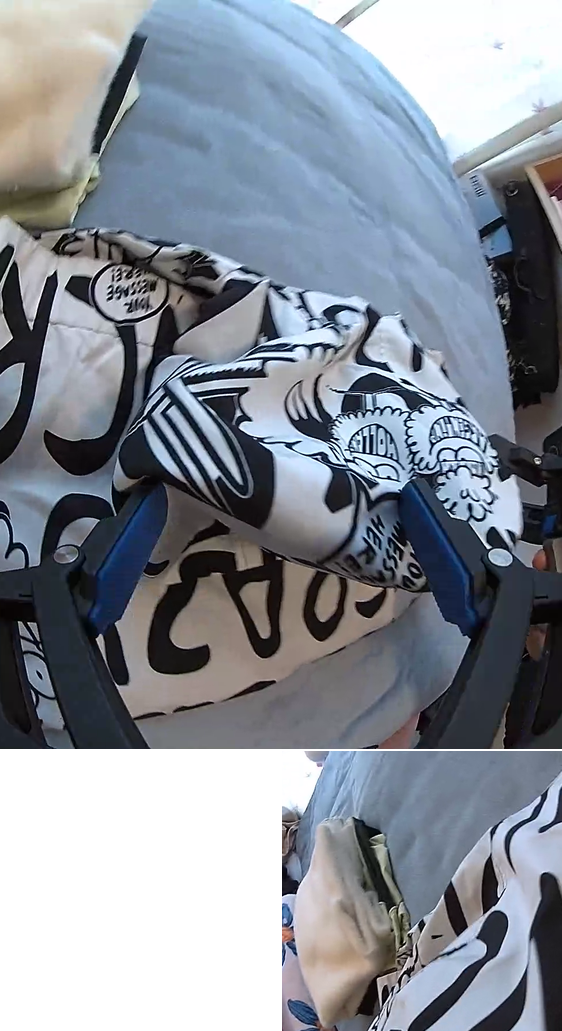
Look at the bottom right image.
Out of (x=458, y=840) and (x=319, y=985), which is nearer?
(x=458, y=840)

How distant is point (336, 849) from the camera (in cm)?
50.3

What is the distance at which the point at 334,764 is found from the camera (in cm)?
91.7

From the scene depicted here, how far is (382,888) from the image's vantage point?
0.47 metres

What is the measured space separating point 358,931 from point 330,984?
0.14 m

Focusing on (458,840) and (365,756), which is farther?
(365,756)

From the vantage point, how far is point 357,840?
53.1 cm

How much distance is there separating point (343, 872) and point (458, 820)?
22.6cm

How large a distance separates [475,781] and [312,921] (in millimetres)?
386

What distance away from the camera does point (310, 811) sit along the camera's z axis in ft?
3.94

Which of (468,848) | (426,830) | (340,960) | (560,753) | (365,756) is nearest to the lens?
(560,753)

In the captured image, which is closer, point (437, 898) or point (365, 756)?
point (437, 898)

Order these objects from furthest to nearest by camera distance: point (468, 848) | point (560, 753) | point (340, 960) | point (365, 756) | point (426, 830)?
point (365, 756)
point (340, 960)
point (426, 830)
point (468, 848)
point (560, 753)

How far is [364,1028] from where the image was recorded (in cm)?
58.6

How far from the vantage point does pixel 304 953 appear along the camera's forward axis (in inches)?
22.63

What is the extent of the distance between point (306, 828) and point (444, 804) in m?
1.03

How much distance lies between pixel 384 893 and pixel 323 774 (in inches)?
30.67

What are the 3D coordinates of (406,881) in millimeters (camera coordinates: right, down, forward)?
(-21, -12, 420)

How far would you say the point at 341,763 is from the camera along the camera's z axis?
2.749 ft

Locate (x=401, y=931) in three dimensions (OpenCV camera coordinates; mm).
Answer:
(-27, 53, 410)

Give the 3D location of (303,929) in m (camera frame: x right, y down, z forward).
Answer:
(-0.235, 0.065, 0.590)
